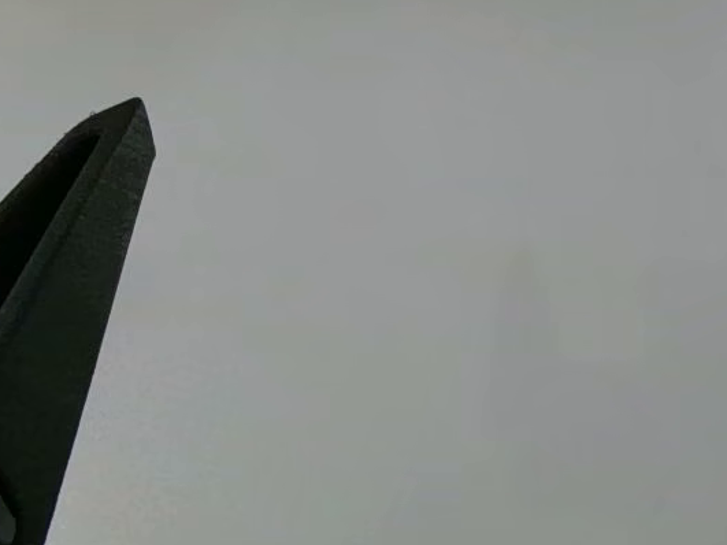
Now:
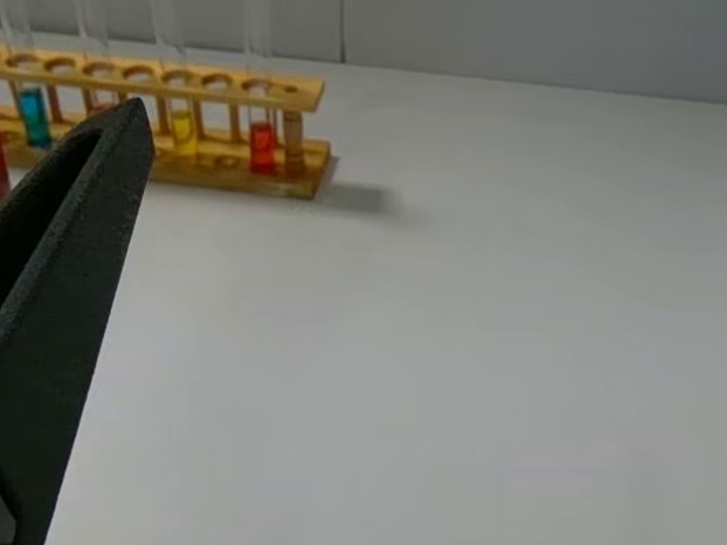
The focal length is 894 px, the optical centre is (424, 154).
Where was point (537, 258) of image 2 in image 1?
out of view
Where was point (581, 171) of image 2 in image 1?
out of view
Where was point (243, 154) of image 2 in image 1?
out of view
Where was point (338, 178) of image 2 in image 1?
out of view
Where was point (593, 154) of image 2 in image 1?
out of view
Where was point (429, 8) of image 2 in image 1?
out of view
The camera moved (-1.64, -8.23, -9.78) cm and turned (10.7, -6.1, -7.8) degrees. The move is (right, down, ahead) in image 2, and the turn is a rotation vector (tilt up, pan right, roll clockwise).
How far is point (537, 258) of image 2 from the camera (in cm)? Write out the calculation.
Same point in image 1: out of view, so can't triangulate
Depth: about 63.4 cm
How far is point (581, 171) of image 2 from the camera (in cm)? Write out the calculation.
Same point in image 1: out of view, so can't triangulate
Depth: about 72.3 cm
